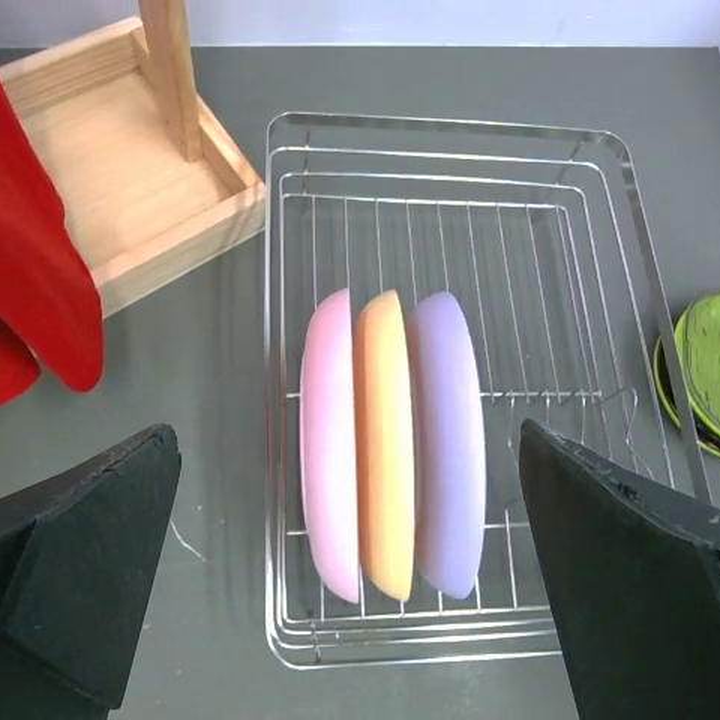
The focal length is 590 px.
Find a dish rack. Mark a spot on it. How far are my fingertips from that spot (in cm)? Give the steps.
Where the fingertips would meet: pixel (345, 436), depth ≈ 14.9 cm
Dish rack: pixel (519, 218), depth ≈ 59.5 cm
Forward = object depth - fingertip depth = 59.5 - 14.9 = 44.6 cm
Right of the fingertips ≈ 18.0 cm
Down from the fingertips ≈ -16.4 cm
Straight-line distance = √(forward² + right² + down²) = √(44.6² + 18.0² + (-16.4)²) = 50.8 cm
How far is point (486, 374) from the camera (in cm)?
53.4
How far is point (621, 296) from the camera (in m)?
0.579
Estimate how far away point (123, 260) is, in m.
0.473
